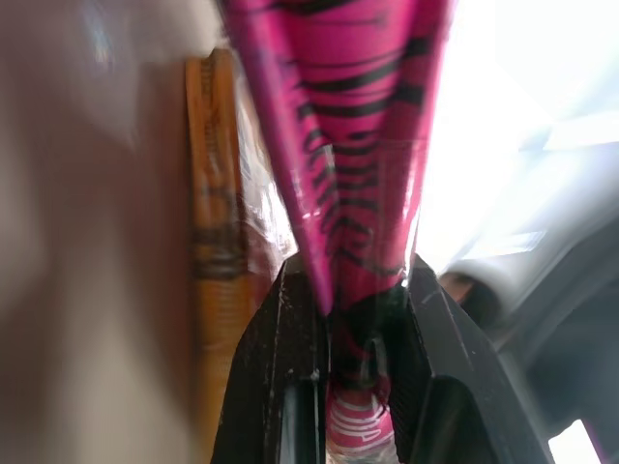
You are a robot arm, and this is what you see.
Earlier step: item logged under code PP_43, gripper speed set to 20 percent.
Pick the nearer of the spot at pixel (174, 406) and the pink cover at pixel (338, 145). The pink cover at pixel (338, 145) sits closer.
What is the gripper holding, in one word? Wrapper
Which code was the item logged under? PP_43
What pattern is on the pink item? Black wavy stripes
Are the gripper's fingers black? Yes, they're black
